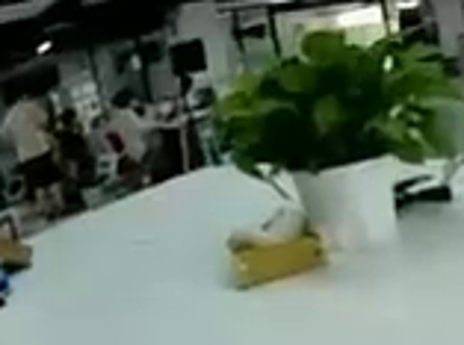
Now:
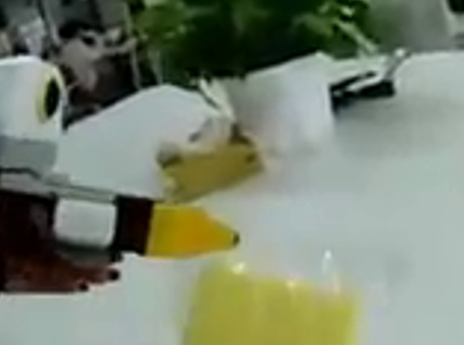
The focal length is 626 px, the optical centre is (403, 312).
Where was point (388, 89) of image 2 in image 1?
[445, 194]
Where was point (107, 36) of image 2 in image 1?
[158, 109]
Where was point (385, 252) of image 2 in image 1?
out of view
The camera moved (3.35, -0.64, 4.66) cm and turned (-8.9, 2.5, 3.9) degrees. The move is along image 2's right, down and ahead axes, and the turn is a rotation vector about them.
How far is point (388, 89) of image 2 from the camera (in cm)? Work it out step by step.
In image 1: (445, 194)
Lens distortion: too large to triangulate
Depth by eye ≈ 100.1 cm
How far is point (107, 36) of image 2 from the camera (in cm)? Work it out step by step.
In image 1: (158, 109)
Lens distortion: too large to triangulate
Depth by eye ≈ 481.4 cm
